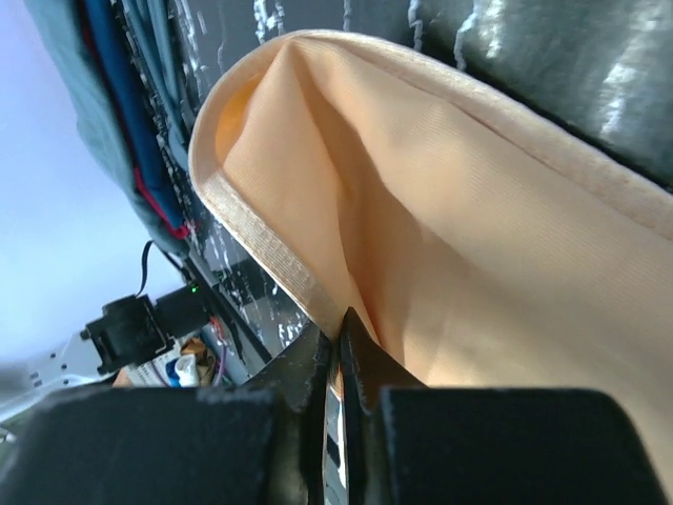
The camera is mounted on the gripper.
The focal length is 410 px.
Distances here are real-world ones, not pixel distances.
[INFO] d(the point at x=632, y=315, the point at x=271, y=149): 0.090 meters
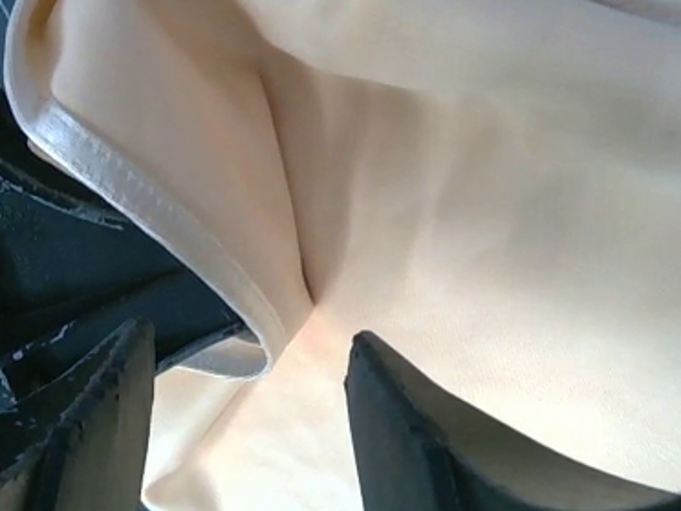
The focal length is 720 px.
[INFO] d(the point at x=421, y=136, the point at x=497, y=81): 0.024 meters
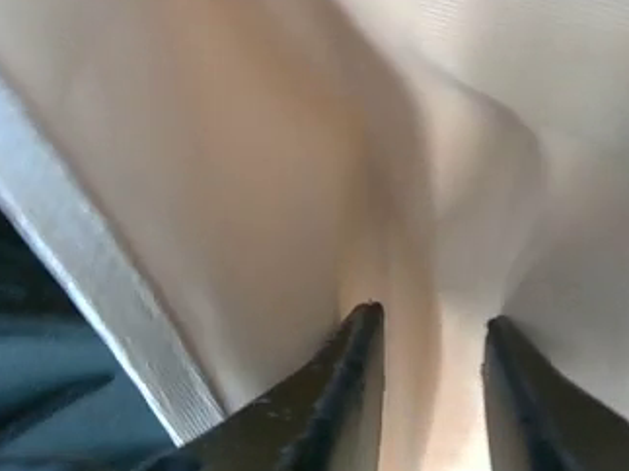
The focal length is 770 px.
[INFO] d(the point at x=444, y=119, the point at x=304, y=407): 0.050 meters
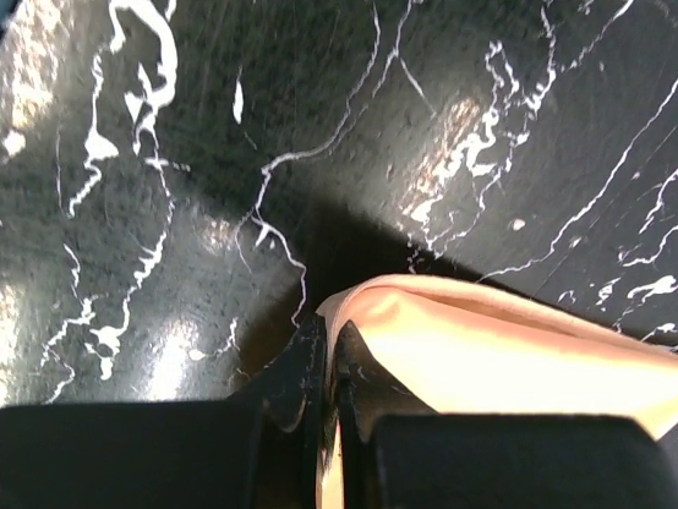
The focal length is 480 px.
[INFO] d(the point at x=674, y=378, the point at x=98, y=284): 0.252 meters
